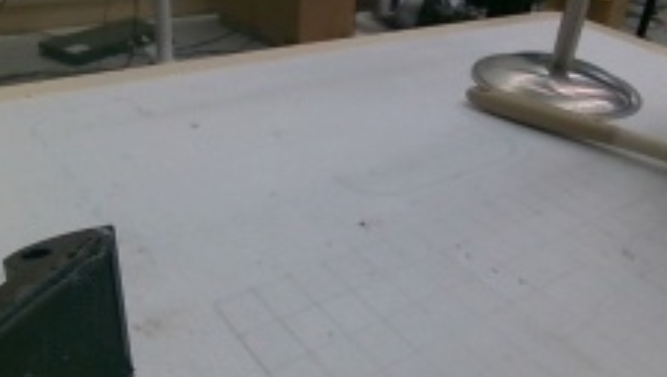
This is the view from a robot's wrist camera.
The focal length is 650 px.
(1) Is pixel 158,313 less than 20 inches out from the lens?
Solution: Yes
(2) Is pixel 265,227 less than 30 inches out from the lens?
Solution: Yes
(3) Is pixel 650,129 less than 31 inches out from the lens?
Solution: Yes
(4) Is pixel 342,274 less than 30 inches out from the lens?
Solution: Yes
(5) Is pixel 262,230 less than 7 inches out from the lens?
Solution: No
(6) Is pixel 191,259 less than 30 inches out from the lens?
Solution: Yes
